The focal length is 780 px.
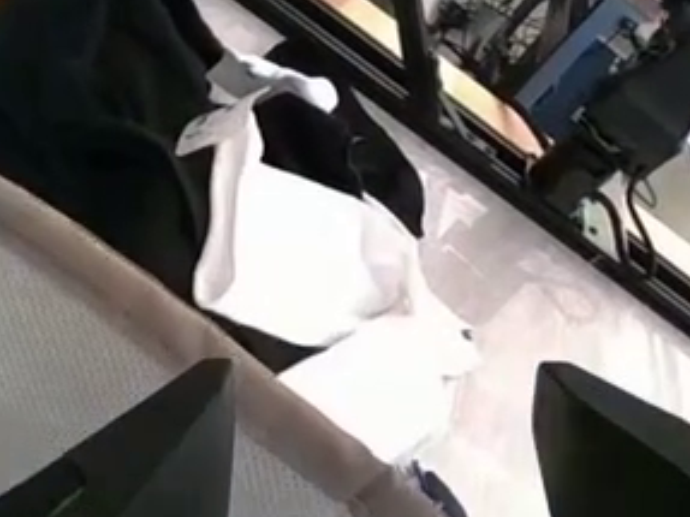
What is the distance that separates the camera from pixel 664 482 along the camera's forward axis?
0.076 meters

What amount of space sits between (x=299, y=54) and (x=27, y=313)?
547 mm

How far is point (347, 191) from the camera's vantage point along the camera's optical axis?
41.2 cm

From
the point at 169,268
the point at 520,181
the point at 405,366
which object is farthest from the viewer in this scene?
the point at 520,181

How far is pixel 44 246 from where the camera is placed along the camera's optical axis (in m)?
0.124

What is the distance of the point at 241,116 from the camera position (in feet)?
1.075

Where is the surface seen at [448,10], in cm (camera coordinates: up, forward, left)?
(97.0, 309.1, -40.1)

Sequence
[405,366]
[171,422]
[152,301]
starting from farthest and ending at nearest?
[405,366]
[152,301]
[171,422]

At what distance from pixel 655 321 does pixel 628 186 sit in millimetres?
124

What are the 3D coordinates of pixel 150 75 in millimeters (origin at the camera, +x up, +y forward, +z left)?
(80, 342, 86)

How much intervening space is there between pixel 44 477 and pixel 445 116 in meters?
0.648

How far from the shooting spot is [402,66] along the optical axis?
27.57 inches

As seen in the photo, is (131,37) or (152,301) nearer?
(152,301)

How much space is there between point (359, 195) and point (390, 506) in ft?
0.987

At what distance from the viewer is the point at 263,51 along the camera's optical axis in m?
0.628

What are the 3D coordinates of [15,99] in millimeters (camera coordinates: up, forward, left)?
(66, 321, 138)

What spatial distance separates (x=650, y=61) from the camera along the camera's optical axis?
1.970 ft

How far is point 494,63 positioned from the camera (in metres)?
2.955

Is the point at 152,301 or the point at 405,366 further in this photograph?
the point at 405,366

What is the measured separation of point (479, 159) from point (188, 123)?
1.287ft

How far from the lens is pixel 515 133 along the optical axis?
75.7 cm

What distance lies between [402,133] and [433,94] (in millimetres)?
44

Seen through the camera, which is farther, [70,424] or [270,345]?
[270,345]
